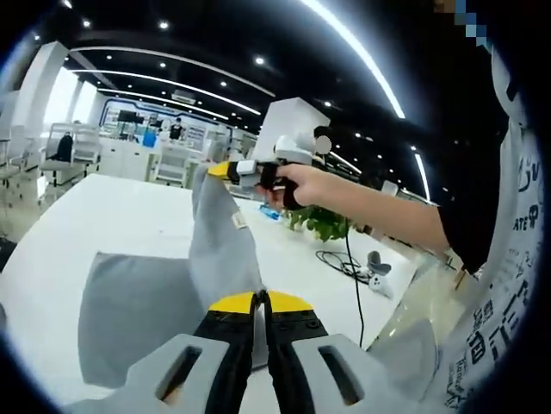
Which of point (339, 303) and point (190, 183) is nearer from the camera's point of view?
point (339, 303)

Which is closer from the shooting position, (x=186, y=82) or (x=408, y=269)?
(x=408, y=269)

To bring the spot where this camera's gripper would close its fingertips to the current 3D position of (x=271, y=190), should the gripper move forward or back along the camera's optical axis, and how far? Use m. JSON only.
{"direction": "forward", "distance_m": 0.190}

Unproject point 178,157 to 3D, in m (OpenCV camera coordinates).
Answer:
(-1.372, -0.795, 2.496)

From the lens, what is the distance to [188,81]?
3832 mm

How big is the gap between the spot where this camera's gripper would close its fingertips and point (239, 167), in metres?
0.212

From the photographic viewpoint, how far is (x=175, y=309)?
0.954ft

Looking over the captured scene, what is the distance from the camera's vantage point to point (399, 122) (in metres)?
2.564

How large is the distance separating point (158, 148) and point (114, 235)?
2.761 m

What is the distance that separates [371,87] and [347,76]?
1.462ft

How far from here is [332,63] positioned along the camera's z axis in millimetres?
2031

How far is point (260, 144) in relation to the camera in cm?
401.2

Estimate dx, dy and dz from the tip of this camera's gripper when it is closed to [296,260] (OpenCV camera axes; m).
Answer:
(0.117, 0.155, 0.578)

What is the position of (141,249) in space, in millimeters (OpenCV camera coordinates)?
(-352, 113, 412)

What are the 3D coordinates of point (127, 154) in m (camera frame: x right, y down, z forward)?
(-2.017, -0.782, 1.971)

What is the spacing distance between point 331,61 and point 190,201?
2847 mm

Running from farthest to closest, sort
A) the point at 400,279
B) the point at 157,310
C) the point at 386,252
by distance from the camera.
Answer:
the point at 386,252, the point at 400,279, the point at 157,310

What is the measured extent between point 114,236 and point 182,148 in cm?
252.1

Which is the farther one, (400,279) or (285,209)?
(400,279)

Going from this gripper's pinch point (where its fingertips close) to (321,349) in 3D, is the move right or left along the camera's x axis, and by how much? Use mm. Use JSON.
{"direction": "right", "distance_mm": 24}

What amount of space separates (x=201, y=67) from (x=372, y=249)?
15.491 ft

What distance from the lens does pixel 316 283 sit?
58.1cm

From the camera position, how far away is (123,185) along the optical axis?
75.6 centimetres

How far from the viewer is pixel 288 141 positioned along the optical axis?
1.000ft

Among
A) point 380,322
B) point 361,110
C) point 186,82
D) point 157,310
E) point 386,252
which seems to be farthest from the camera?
point 186,82

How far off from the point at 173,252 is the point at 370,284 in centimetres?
76.5

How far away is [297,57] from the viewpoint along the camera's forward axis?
2.185m
